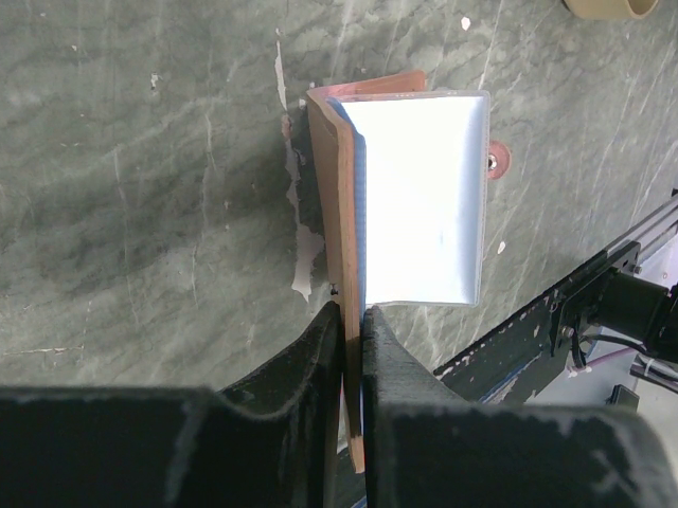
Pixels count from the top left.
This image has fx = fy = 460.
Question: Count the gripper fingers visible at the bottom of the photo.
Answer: Two fingers

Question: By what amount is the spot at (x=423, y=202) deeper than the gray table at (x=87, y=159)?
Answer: around 1.3 inches

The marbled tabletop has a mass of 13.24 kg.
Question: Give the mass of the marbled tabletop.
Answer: The marbled tabletop has a mass of 13.24 kg.

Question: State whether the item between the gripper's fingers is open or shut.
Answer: Partly open

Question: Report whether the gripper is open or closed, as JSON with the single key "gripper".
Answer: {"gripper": "closed"}

